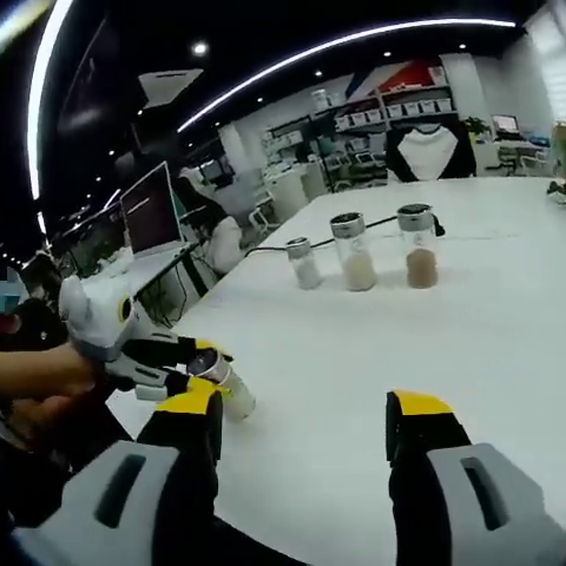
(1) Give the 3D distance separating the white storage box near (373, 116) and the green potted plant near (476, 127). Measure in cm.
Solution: Approximately 244.9 cm
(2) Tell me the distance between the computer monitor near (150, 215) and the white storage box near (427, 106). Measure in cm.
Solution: Approximately 480.0 cm
